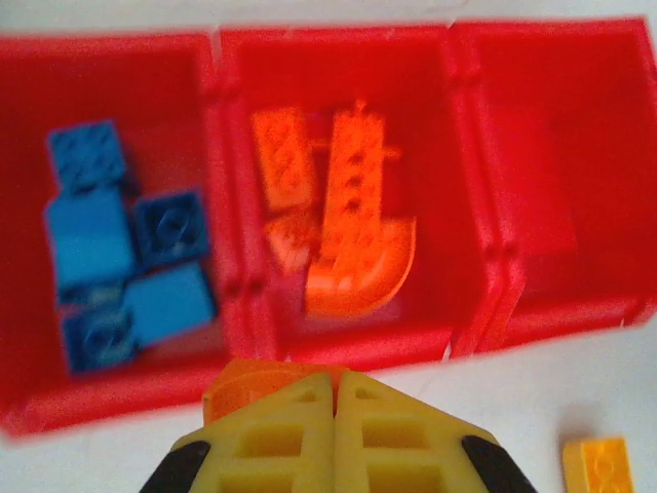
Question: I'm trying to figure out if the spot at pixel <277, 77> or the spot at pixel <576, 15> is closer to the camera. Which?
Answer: The spot at pixel <277, 77>

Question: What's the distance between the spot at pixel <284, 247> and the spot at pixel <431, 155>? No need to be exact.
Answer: 10 cm

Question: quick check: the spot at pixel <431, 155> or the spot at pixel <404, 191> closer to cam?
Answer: The spot at pixel <431, 155>

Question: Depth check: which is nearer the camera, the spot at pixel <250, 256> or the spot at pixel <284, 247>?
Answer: The spot at pixel <250, 256>

